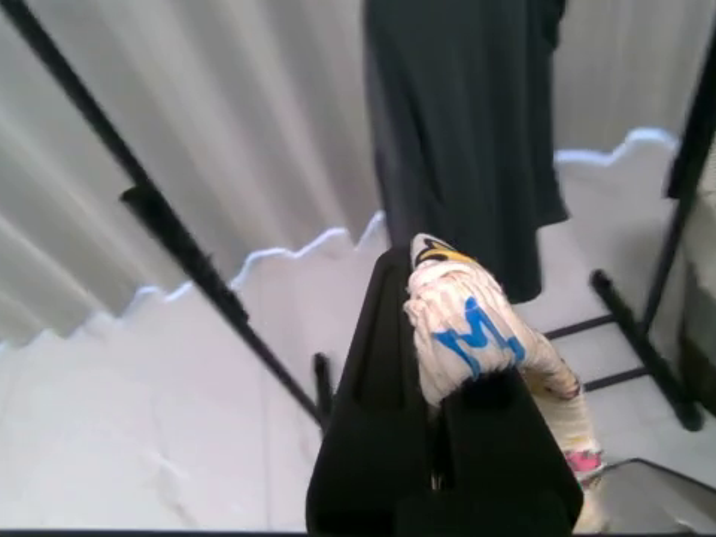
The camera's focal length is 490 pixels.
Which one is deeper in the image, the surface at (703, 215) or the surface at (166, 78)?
the surface at (166, 78)

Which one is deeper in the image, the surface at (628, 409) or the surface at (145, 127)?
the surface at (145, 127)

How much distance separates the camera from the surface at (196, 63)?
105.7 cm

